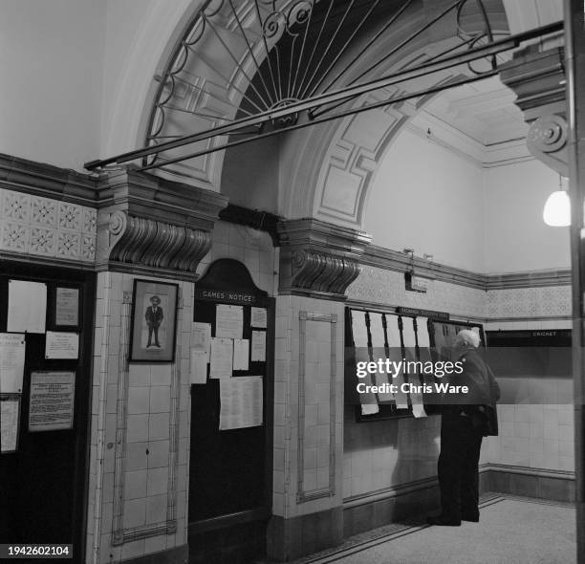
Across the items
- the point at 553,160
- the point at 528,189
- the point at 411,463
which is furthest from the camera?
the point at 528,189

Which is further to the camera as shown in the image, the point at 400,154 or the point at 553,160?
the point at 400,154

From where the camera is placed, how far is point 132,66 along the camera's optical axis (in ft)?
13.6

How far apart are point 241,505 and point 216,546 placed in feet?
1.12

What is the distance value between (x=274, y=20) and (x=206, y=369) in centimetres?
238

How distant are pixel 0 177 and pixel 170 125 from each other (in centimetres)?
112

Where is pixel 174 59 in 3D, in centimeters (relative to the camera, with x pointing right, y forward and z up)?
(-74, 412, 139)

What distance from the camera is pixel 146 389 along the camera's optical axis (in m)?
4.14

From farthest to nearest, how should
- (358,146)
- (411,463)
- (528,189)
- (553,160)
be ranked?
(528,189) > (411,463) > (358,146) > (553,160)

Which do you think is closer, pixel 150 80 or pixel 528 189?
pixel 150 80

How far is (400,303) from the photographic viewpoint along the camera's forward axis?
6625 mm

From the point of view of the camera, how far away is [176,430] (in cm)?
430

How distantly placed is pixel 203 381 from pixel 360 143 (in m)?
2.33

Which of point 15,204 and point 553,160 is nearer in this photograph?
point 553,160

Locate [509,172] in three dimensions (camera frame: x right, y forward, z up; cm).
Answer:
(272, 825, 137)

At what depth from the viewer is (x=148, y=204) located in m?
4.05

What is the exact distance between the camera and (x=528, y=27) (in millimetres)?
2771

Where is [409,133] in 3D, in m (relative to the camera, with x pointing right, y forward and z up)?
(1.24, 7.00, 1.58)

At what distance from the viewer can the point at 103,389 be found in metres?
3.92

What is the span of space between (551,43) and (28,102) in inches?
111

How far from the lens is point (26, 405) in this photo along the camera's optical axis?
12.1 ft

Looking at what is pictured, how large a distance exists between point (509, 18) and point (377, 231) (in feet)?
11.9

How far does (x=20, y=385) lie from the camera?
3645 millimetres
